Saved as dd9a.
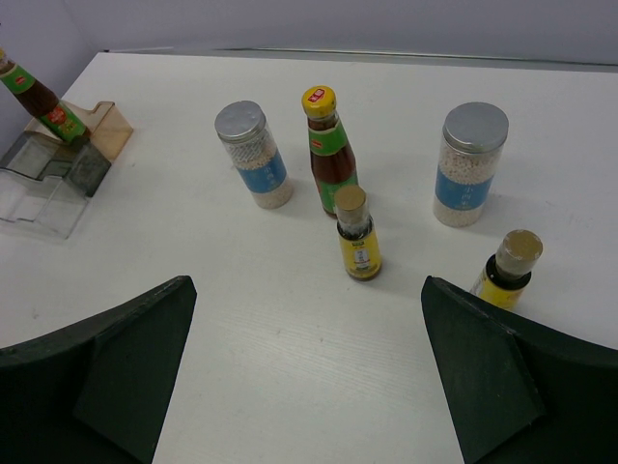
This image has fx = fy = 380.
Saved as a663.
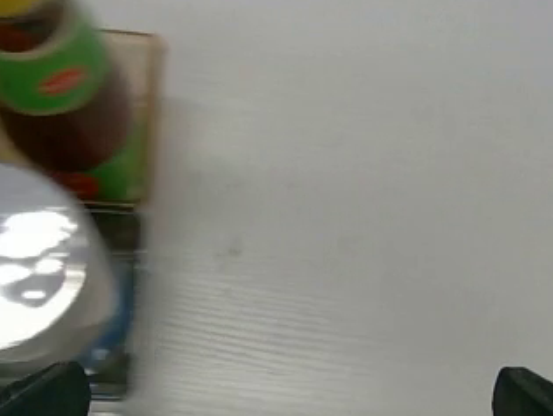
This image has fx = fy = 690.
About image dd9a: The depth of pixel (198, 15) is 753 mm.
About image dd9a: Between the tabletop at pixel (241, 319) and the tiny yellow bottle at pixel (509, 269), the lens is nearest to the tiny yellow bottle.
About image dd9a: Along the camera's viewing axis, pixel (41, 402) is 67 mm out.
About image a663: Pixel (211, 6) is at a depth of 400 mm.
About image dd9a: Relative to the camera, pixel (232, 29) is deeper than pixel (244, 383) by 328 mm.
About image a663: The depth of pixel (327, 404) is 341 mm.
